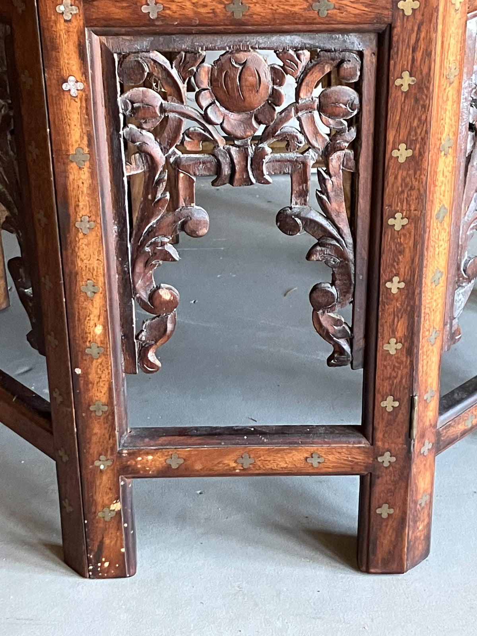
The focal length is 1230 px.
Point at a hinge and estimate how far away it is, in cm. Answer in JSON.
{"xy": [413, 417], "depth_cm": 80.4}
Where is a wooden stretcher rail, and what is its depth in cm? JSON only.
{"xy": [245, 451], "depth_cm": 81.7}
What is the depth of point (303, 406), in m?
1.084
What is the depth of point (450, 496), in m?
0.946
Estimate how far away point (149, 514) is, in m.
0.928
